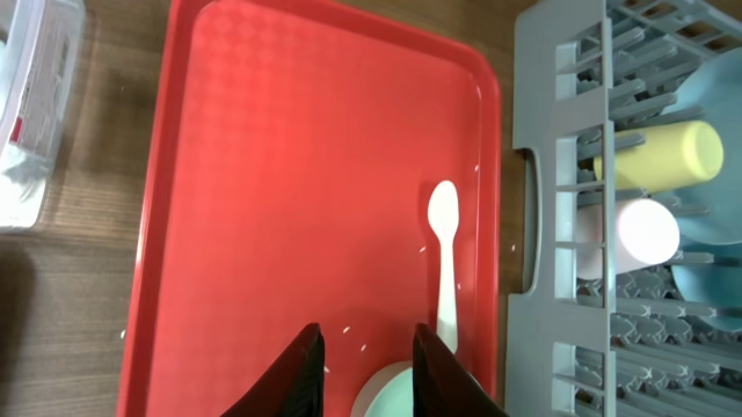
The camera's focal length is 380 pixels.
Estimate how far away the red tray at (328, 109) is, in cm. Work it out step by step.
Real span ≈ 29.8 cm
Opposite edges: (144, 207), (498, 213)
Span in the image = √((498 − 144)² + (213 − 207)²) = 354 px
Distance from the camera = focal length × real span ÷ span in the image = 380 × 29.8 ÷ 354 = 32.0 cm
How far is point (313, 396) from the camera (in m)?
0.08
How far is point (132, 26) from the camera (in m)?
0.27
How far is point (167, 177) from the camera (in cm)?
26.6
